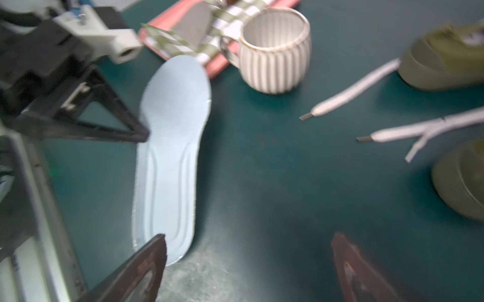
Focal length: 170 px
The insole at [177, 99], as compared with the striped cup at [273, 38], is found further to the left in the image.
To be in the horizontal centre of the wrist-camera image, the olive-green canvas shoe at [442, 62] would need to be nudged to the left.
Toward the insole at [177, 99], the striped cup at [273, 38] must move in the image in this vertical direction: down.
